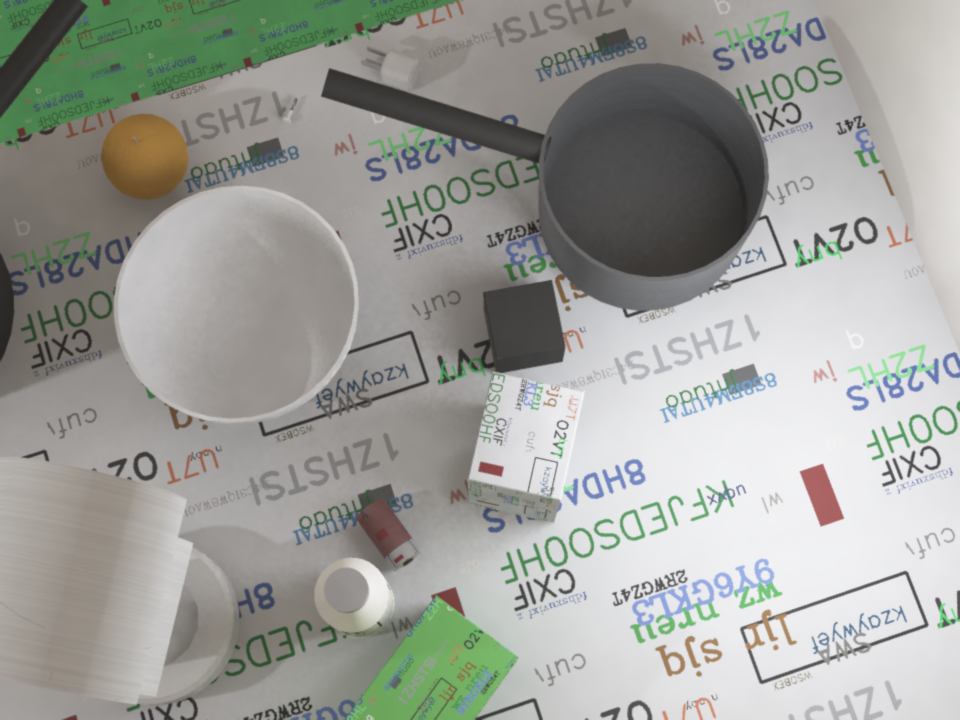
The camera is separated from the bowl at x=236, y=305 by 126 cm.
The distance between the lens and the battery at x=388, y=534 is 120 cm.
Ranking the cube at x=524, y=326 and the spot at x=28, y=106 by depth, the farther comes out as the spot at x=28, y=106.
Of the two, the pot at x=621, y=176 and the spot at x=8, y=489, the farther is the pot at x=621, y=176.
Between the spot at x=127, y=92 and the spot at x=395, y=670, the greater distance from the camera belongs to the spot at x=127, y=92.
